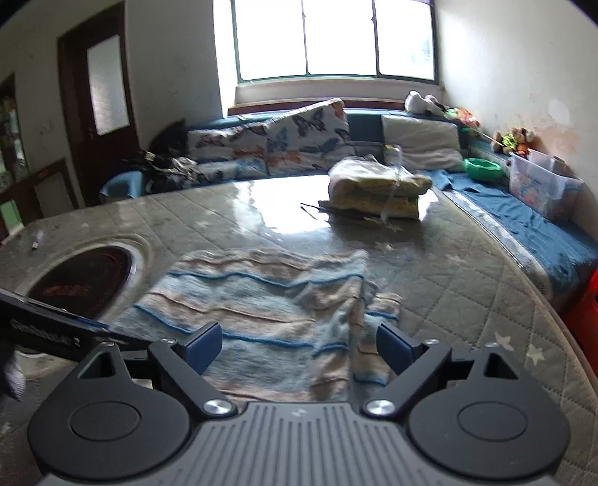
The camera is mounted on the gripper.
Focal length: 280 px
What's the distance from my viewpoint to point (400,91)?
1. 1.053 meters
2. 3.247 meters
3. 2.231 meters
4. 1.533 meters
3
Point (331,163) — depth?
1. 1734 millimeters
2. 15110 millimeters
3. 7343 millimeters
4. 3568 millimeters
1
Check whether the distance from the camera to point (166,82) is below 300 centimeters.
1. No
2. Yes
2
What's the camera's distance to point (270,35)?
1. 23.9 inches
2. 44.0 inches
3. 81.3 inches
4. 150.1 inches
3
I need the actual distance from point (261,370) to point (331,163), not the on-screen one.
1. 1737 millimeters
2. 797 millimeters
1
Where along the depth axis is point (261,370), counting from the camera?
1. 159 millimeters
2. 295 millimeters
1
